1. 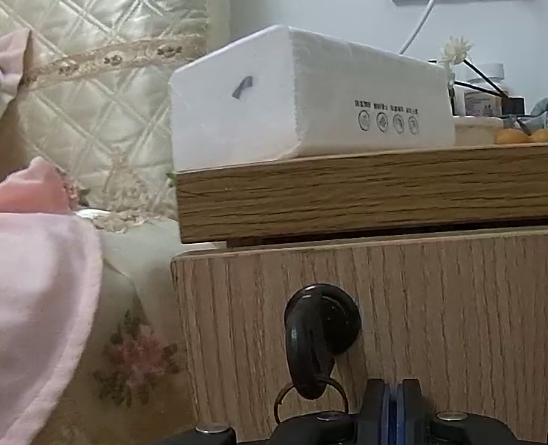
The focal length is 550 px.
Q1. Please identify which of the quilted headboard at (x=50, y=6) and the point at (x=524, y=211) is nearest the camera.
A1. Weighing the quilted headboard at (x=50, y=6) against the point at (x=524, y=211) for camera distance, the nearer is the point at (x=524, y=211).

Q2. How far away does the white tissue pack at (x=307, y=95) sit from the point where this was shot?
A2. The white tissue pack at (x=307, y=95) has a depth from the camera of 21.7cm.

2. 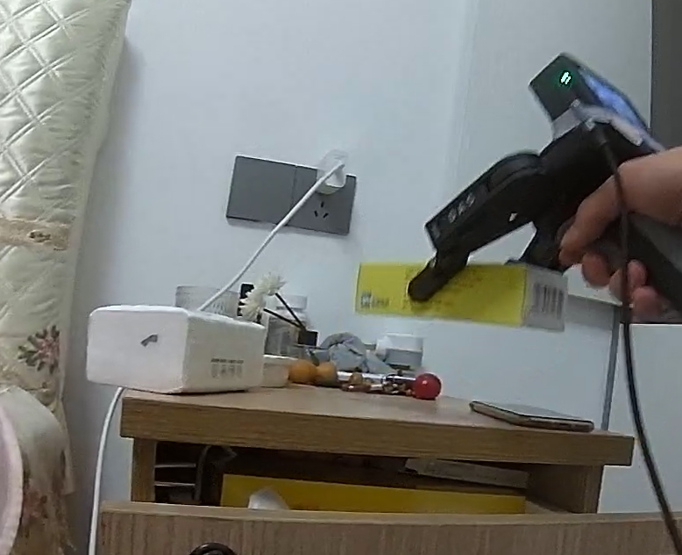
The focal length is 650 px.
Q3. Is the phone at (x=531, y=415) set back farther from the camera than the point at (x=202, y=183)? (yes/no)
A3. No.

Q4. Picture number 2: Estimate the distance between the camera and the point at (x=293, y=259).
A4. The point at (x=293, y=259) has a depth from the camera of 88.8cm.

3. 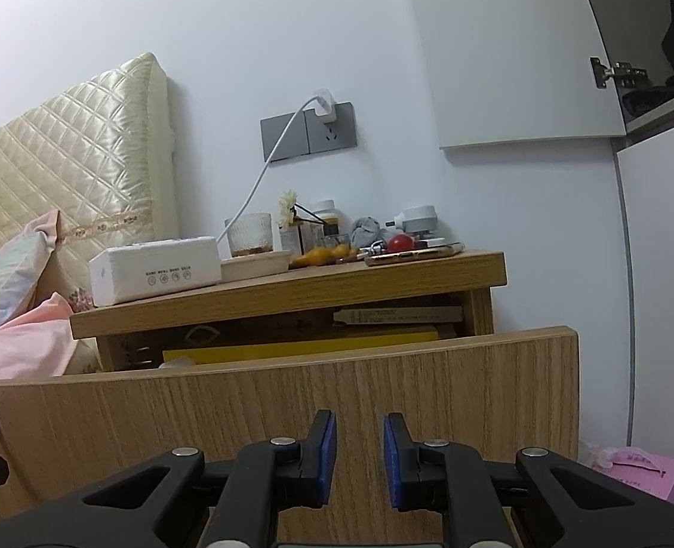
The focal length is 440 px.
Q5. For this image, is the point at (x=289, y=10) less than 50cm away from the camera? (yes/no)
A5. No.

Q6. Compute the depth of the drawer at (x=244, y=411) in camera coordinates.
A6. The estimated depth of the drawer at (x=244, y=411) from the camera is 18.6cm.

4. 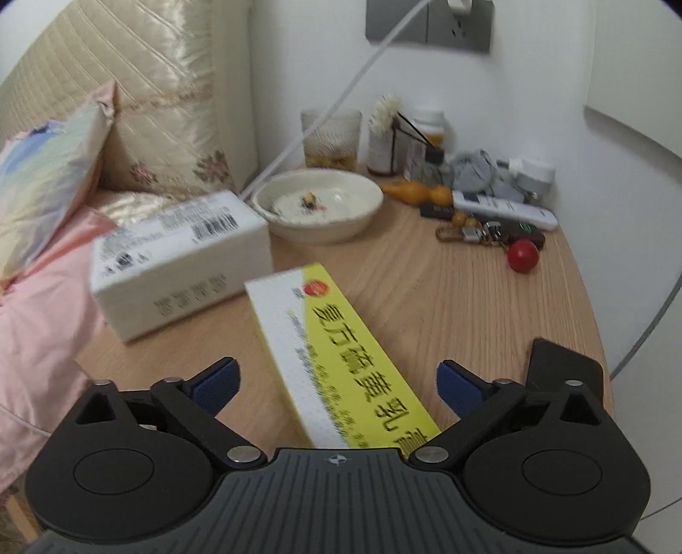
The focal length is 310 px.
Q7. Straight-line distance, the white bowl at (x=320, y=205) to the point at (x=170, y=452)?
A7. The distance from the white bowl at (x=320, y=205) to the point at (x=170, y=452) is 31.8cm.

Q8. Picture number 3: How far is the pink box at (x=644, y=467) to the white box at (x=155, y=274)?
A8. Taking depth into account, the pink box at (x=644, y=467) and the white box at (x=155, y=274) are 69.4cm apart.

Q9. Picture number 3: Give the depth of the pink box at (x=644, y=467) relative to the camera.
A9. Seen from the camera, the pink box at (x=644, y=467) lies at a depth of 48.8cm.

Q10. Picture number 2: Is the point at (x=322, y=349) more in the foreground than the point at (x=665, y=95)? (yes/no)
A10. Yes.

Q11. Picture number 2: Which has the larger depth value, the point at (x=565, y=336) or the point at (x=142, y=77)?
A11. Between the point at (x=565, y=336) and the point at (x=142, y=77), the more distant from the lens is the point at (x=565, y=336).

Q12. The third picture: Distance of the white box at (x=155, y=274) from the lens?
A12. The distance between the lens and the white box at (x=155, y=274) is 44.8cm.

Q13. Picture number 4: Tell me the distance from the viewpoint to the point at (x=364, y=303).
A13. The point at (x=364, y=303) has a depth from the camera of 23.9cm.

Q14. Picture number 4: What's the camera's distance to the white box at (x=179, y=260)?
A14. The estimated depth of the white box at (x=179, y=260) from the camera is 19.2cm.

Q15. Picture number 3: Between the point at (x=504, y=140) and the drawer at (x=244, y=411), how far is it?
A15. The distance from the drawer at (x=244, y=411) to the point at (x=504, y=140) is 68.5cm.

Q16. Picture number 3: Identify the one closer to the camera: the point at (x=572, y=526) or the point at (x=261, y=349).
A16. Of the point at (x=572, y=526) and the point at (x=261, y=349), the camera is closer to the point at (x=572, y=526).

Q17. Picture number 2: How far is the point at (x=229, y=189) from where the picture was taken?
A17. From where the picture was taken, the point at (x=229, y=189) is about 87.1cm away.

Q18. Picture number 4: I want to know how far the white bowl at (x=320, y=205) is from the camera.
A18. The camera sees the white bowl at (x=320, y=205) at a depth of 34.7cm.

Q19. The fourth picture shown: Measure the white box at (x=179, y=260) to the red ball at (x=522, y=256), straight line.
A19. Measured point to point, the white box at (x=179, y=260) and the red ball at (x=522, y=256) are 28.6cm apart.

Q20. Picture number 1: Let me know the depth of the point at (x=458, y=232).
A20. The point at (x=458, y=232) appears at a camera distance of 17.1cm.

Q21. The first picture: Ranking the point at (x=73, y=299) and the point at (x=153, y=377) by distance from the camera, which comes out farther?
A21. Of the point at (x=73, y=299) and the point at (x=153, y=377), the one sitting further away is the point at (x=153, y=377).

